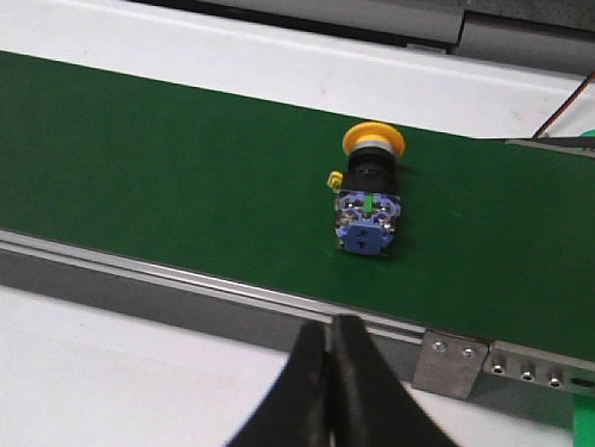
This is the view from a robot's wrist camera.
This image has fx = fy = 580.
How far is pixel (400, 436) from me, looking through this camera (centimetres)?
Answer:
Estimated at 7.3 centimetres.
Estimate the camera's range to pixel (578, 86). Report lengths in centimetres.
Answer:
Looks like 48.6 centimetres.
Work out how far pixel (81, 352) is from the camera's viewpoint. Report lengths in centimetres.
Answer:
It's about 37.5 centimetres away.
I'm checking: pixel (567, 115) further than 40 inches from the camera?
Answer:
No.
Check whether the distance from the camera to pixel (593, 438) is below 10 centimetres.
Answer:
No.
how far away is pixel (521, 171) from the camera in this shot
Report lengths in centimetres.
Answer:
Roughly 36.9 centimetres from the viewpoint.
